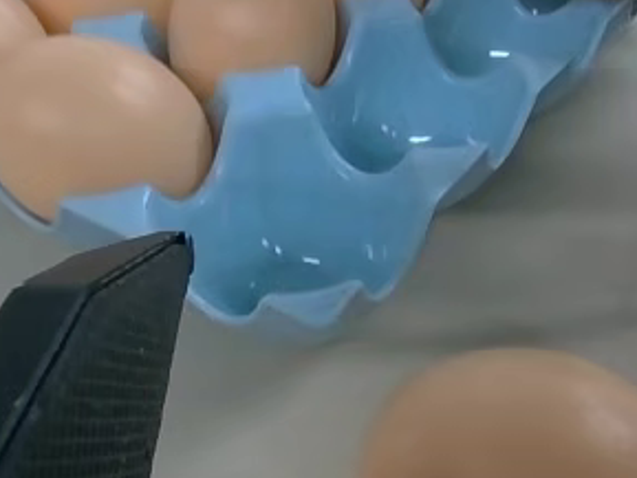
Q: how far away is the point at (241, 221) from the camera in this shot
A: 7.0 inches
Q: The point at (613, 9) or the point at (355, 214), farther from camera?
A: the point at (613, 9)
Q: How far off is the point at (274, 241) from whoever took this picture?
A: 7.1 inches
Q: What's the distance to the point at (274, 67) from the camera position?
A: 7.7 inches
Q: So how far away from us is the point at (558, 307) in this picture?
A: 6.9 inches
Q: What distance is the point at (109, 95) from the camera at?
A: 6.7 inches
